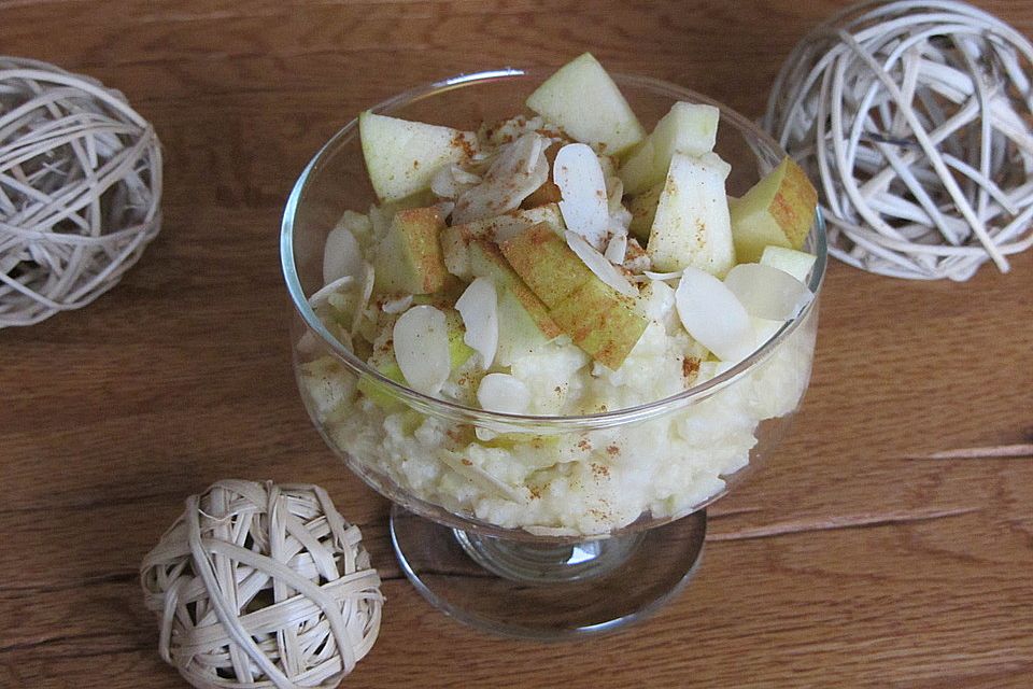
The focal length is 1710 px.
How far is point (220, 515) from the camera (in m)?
0.356
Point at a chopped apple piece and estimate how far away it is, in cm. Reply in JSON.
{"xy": [693, 218], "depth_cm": 35.3}
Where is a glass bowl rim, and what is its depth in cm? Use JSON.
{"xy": [534, 420], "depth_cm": 32.3}
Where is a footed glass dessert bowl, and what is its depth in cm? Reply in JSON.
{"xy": [531, 461], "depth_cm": 33.5}
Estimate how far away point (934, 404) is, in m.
0.432
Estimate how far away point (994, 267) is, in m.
0.470
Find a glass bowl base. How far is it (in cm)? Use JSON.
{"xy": [548, 576], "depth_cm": 40.0}
